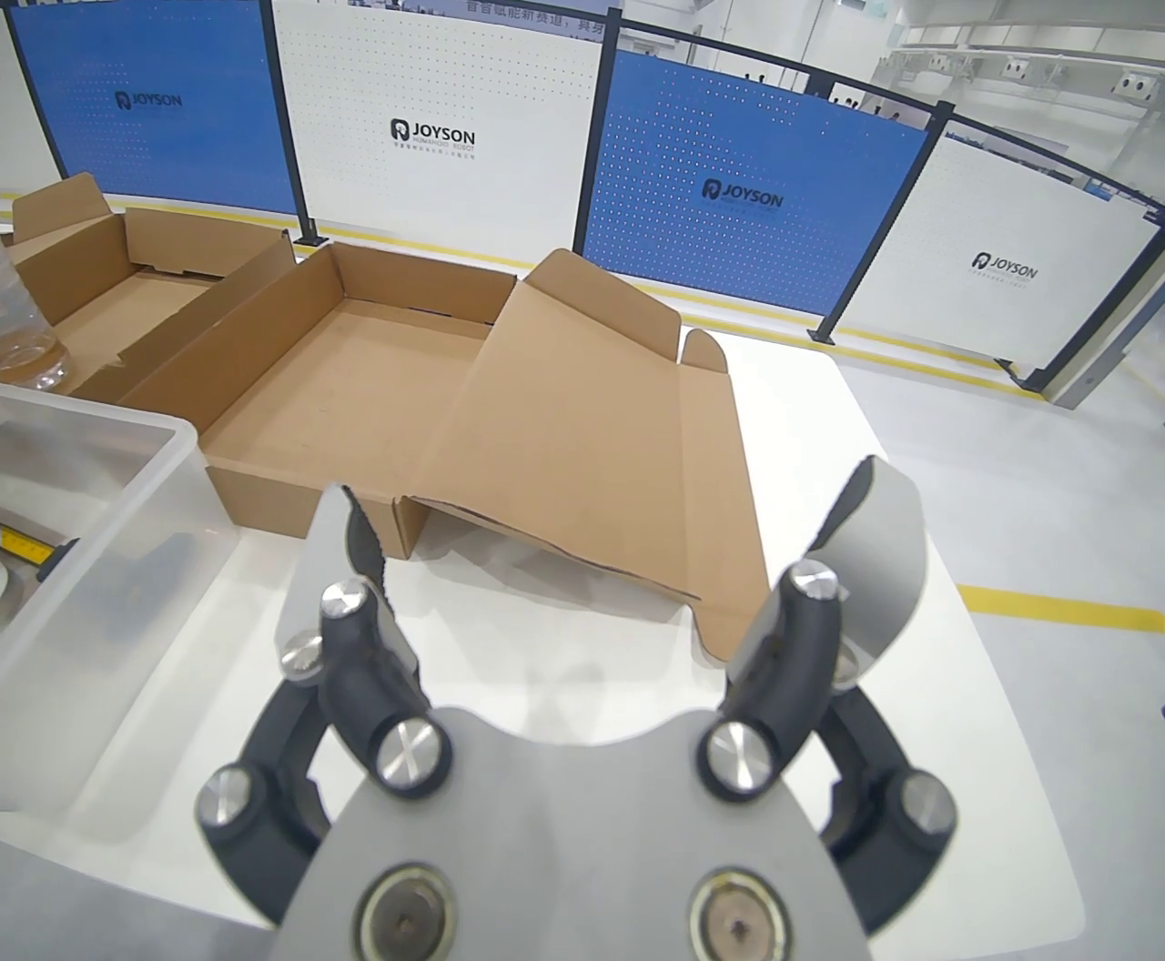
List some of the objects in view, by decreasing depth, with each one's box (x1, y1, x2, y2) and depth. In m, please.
1. white barrier panel: [840, 137, 1156, 367], 2.091 m
2. blue barrier panel: [584, 51, 925, 314], 2.056 m
3. white barrier panel: [274, 0, 601, 264], 2.012 m
4. open cardboard box: [103, 244, 768, 659], 0.366 m

